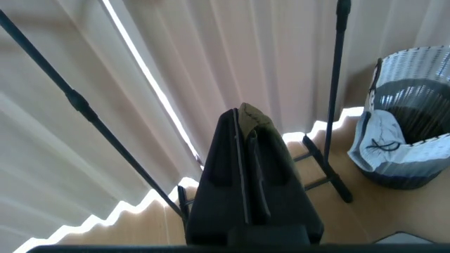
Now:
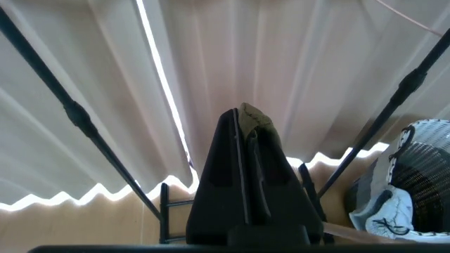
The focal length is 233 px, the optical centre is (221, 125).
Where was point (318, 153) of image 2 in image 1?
[315, 122]
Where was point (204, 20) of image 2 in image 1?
[165, 12]
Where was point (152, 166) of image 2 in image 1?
[164, 170]
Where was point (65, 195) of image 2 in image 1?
[94, 218]
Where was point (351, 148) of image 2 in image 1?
[345, 109]
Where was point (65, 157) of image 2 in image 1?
[85, 176]
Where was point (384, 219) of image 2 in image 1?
[373, 140]
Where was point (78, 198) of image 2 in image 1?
[105, 218]
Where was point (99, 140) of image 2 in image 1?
[101, 125]
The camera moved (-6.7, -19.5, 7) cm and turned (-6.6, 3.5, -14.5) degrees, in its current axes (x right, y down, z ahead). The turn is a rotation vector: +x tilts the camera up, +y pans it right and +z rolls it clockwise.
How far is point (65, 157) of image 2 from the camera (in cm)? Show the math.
Same point in image 1: (85, 176)
Lens distortion: small
Without the rotation = (85, 176) rotated by (6.6, -3.5, 14.5) degrees = (61, 112)
Parallax in y = 112 − 157 = -45 px
Pixels from centre = 112 − 125 = -13 px
Depth = (focal length × move down − pixels from centre × move ahead) / parallax = (233 × (-19.5) − (-13) × 7) / (-45) = (-4543.5 − (-91)) / (-45) = -4452.5 / (-45) = 98.9 cm
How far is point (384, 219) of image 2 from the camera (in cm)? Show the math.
Same point in image 1: (373, 140)
Lens distortion: small
Without the rotation = (373, 140) rotated by (6.6, -3.5, 14.5) degrees = (347, 148)
Parallax in y = 148 − 219 = -71 px
Pixels from centre = 148 − 125 = 23 px
Depth = (focal length × move down − pixels from centre × move ahead) / parallax = (233 × (-19.5) − 23 × 7) / (-71) = (-4543.5 − 161) / (-71) = -4704.5 / (-71) = 66.3 cm
